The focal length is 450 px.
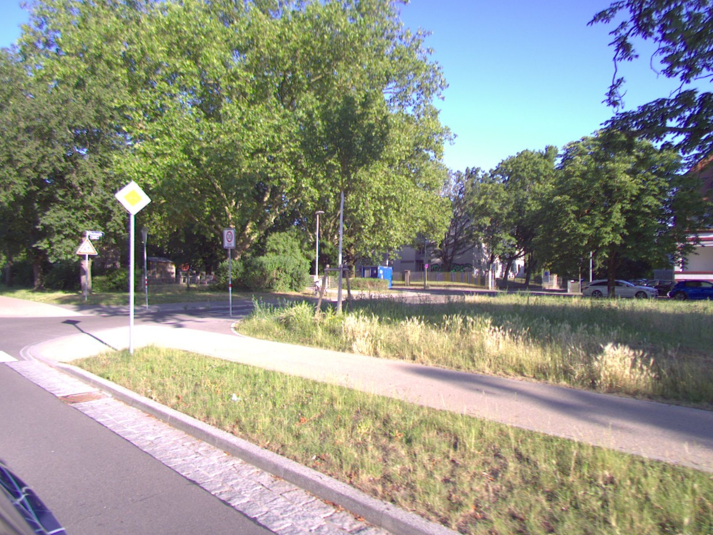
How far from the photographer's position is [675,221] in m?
27.3

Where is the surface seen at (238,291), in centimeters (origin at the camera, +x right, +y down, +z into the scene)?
(-723, 140, 2807)

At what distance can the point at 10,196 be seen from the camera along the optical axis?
68.4 feet

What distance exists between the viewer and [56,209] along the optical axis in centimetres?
2240

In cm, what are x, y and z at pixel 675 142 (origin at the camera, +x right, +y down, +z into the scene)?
(629, -239, 862)

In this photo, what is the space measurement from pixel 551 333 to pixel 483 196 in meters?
47.5

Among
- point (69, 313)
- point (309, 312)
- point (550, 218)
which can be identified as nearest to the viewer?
point (309, 312)

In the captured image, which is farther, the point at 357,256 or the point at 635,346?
the point at 357,256

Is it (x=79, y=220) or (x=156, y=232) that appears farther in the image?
(x=156, y=232)

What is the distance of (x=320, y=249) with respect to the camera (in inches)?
1675

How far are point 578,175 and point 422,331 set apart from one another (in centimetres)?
2481

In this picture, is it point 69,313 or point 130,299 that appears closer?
point 69,313

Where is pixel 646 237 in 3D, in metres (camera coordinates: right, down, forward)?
(17.65, -1.79, 26.62)

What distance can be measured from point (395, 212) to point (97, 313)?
22.1m

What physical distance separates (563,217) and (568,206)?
0.90 meters

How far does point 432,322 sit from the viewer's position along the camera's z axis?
8.79 m

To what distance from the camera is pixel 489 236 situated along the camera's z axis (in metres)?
53.4

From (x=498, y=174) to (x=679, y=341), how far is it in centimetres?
5105

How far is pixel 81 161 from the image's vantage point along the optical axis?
2058 cm

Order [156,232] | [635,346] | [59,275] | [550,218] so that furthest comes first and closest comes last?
1. [156,232]
2. [59,275]
3. [550,218]
4. [635,346]

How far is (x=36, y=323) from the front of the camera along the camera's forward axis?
43.1 ft

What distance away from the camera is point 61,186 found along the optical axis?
22.7 m

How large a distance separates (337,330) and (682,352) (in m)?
5.85
